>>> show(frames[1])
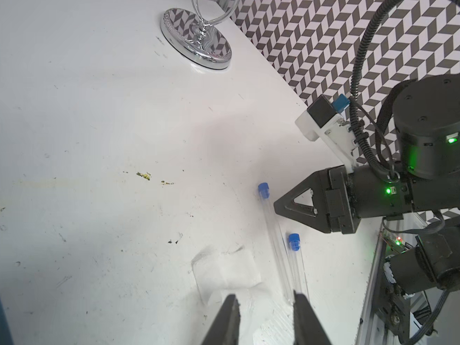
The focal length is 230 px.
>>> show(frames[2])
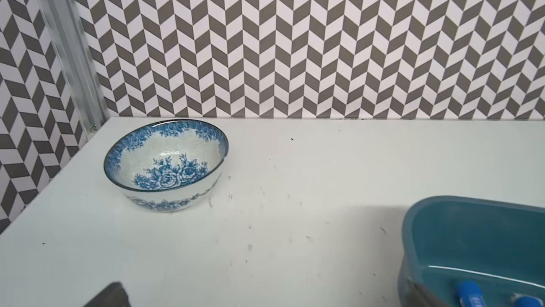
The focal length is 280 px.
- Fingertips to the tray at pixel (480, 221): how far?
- Approximately 8.9 in.
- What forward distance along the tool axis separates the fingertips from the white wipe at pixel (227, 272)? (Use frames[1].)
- Approximately 4.7 in.
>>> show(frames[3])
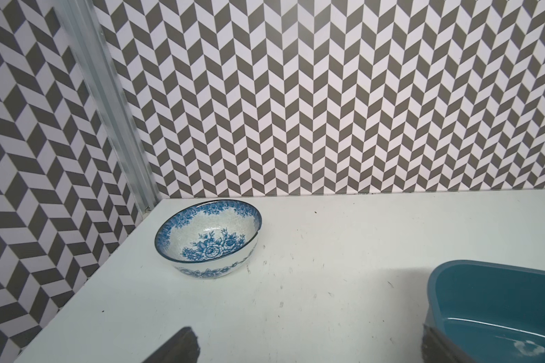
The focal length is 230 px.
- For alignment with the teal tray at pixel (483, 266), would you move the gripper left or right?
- Right.
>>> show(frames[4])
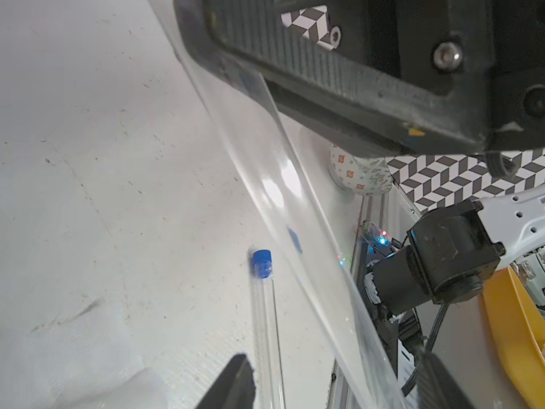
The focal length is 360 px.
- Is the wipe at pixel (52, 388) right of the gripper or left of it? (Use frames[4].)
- Left.
